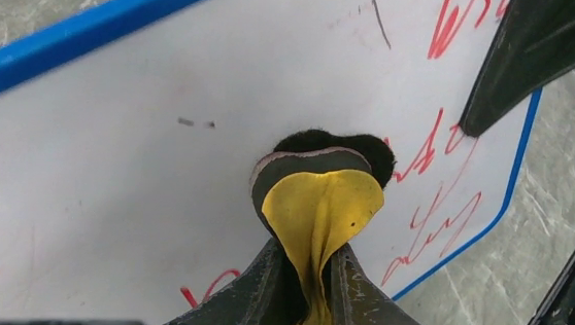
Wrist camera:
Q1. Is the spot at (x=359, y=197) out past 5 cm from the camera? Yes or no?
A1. Yes.

